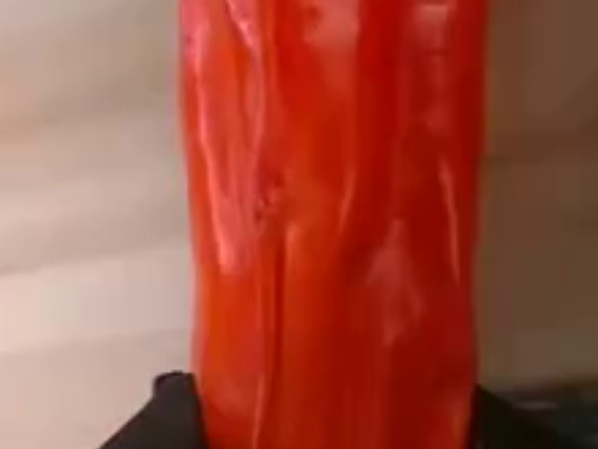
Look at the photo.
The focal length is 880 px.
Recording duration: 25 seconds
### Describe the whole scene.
A glossy red object with lengthwise ridges or creases fills the centre of a blurry close-up. Dark gripper fingers show on either side of it at the bottom. Behind it is a pale, wood-like surface, with a dark area at the lower right.

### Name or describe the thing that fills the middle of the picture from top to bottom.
A shiny red object

### Estimate how far from the lens point (77,425) is.
0.141 metres

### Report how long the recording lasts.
The recording lasts 25 seconds.

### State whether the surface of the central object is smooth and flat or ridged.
Ridged or creased

